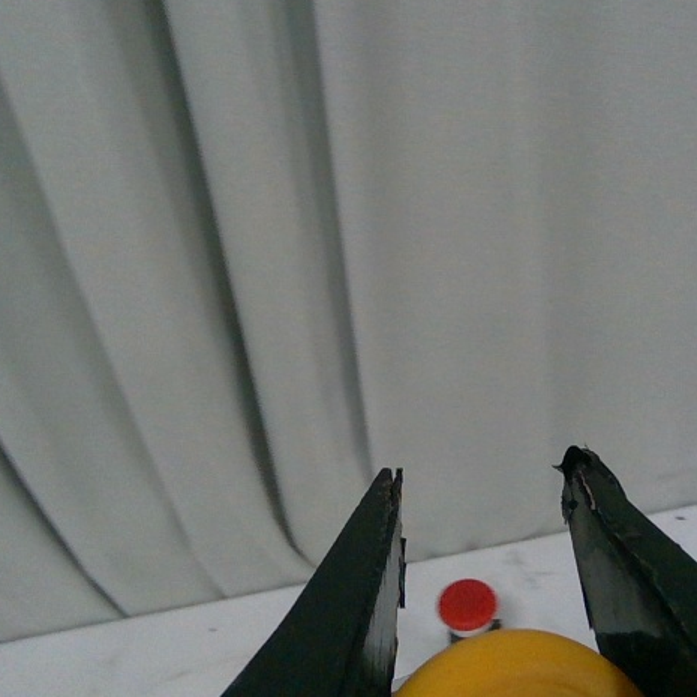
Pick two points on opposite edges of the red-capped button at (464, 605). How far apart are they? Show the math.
Real size ≈ 4.2 cm
Endpoints: (438, 605), (496, 605)
Apparent size = 496 − 438 = 58 px
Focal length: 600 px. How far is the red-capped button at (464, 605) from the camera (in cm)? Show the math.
Depth = focal length × real size ÷ apparent size = 600 × 4.2 ÷ 58 = 43.4 cm
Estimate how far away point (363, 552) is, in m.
0.08
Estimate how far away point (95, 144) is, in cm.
30.5
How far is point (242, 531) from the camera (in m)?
0.46
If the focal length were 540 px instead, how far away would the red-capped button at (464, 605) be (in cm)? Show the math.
Depth = focal length × real size ÷ apparent size = 540 × 4.2 ÷ 58 = 39.1 cm
